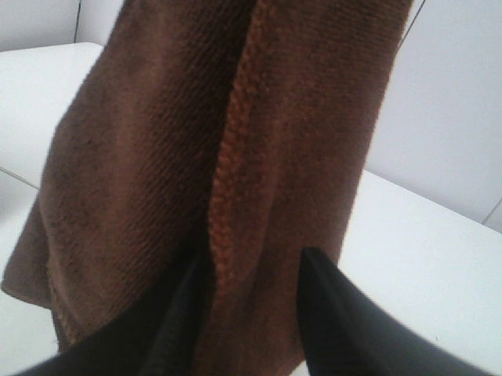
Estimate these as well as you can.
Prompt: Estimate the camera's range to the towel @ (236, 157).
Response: 94 mm.

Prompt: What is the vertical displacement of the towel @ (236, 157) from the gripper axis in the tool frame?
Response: Up by 43 mm.

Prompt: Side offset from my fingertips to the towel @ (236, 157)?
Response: Left by 4 mm.

